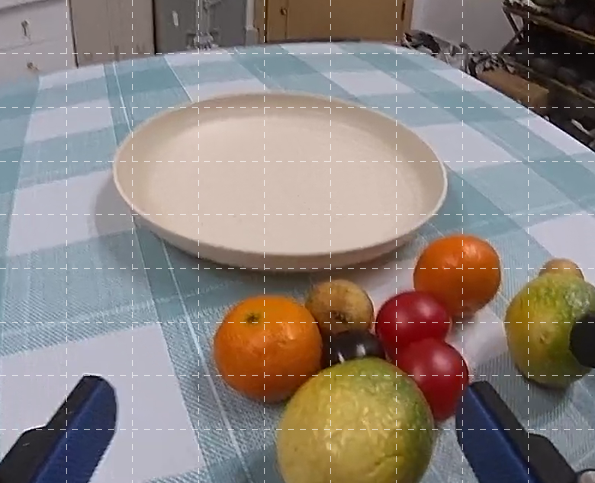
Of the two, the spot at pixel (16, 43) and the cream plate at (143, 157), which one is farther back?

the spot at pixel (16, 43)

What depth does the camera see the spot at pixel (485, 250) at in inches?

8.8 in

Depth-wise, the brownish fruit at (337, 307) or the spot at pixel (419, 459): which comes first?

the spot at pixel (419, 459)

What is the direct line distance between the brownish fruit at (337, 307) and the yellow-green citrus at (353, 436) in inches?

3.8 in

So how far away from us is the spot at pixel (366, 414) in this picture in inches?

4.6 in

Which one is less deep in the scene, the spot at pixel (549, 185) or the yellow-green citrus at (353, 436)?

the yellow-green citrus at (353, 436)

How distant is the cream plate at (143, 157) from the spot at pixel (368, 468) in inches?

10.9 in

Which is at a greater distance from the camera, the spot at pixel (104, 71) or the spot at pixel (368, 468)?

the spot at pixel (104, 71)

